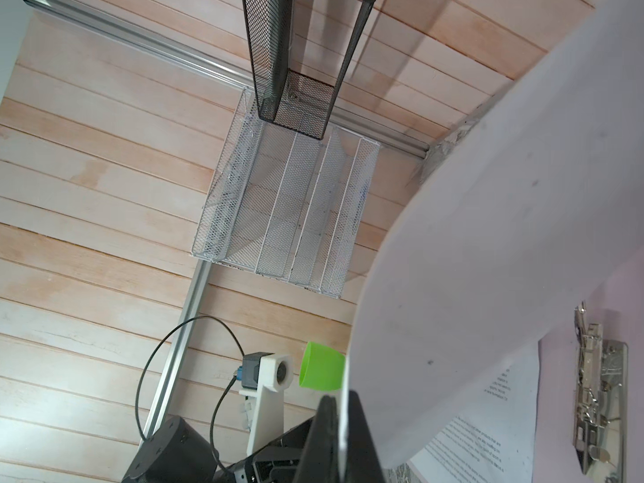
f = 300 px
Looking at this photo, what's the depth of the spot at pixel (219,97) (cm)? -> 71.6 centimetres
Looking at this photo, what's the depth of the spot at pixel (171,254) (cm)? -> 68.8 centimetres
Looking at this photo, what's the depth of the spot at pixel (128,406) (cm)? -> 66.0 centimetres
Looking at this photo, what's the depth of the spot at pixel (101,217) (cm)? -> 67.1 centimetres
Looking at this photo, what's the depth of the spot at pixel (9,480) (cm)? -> 62.2 centimetres
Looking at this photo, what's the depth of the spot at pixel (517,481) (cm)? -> 27.2 centimetres
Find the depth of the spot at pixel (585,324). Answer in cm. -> 25.1 centimetres
